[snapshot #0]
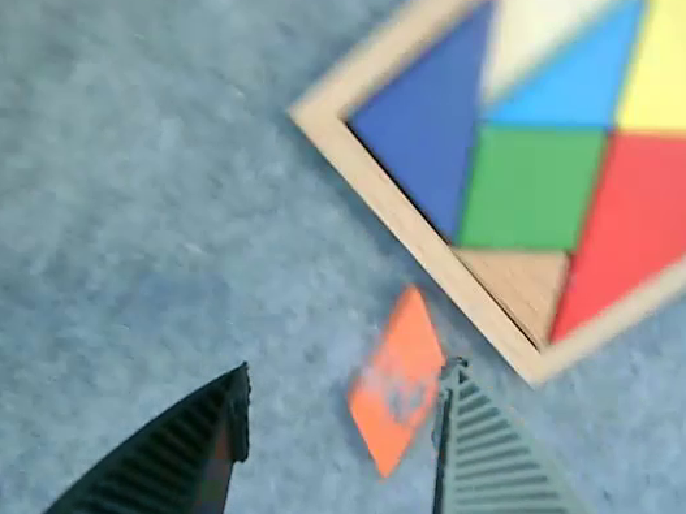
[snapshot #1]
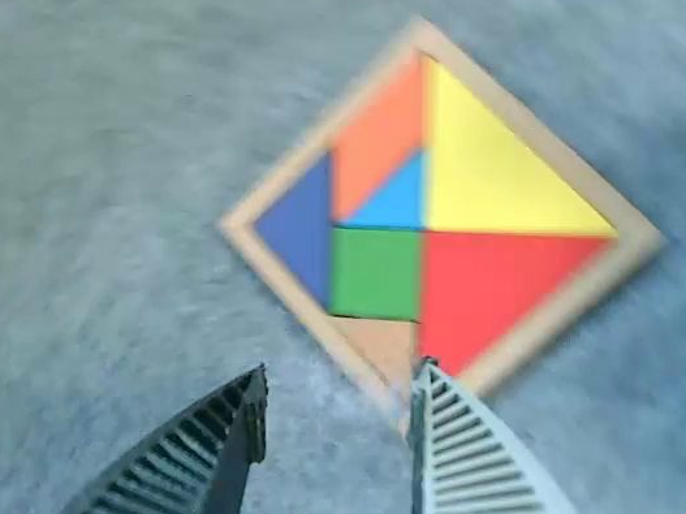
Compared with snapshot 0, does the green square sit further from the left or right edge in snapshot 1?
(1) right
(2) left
1
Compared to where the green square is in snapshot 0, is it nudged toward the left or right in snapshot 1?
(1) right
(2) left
2
